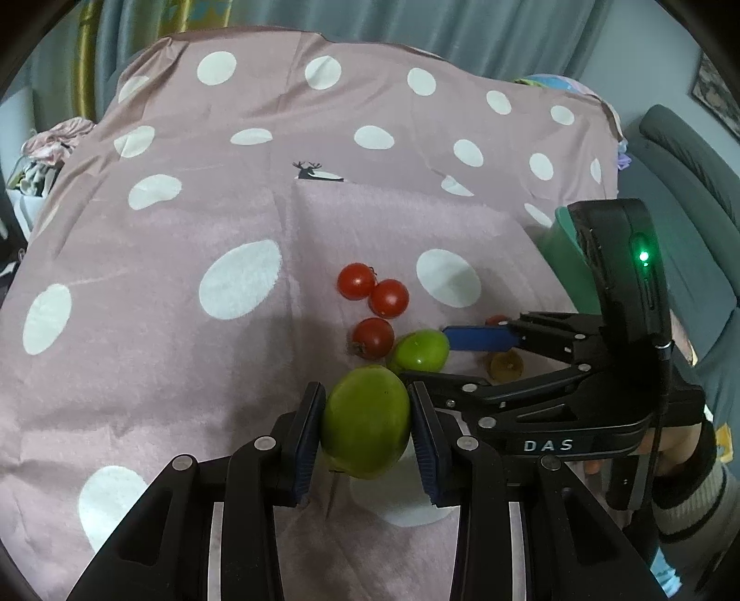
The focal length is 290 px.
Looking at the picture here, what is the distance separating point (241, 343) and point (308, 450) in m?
0.096

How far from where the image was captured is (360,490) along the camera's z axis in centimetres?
12.8

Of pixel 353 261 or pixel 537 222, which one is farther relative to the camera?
pixel 537 222

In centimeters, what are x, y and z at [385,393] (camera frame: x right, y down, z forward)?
(0.6, 2.8, 10.1)

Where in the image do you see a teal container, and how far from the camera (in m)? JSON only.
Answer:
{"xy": [564, 258], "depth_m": 0.257}

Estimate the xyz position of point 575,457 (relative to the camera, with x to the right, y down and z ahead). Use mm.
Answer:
(84, 57, 82)

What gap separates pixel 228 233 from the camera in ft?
0.694

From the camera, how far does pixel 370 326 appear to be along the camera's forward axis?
0.182 m

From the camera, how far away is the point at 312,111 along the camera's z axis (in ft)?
1.290

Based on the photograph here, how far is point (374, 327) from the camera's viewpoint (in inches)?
7.18

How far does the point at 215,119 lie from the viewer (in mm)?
334

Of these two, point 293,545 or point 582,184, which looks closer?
point 293,545

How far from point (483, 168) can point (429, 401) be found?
1.735 feet

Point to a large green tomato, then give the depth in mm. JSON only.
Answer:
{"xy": [365, 423], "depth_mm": 92}

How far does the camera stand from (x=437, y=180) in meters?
0.377

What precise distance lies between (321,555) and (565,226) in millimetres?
357

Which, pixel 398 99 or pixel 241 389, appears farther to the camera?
pixel 398 99

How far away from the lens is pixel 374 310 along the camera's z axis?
209 millimetres

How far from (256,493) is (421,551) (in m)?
0.102
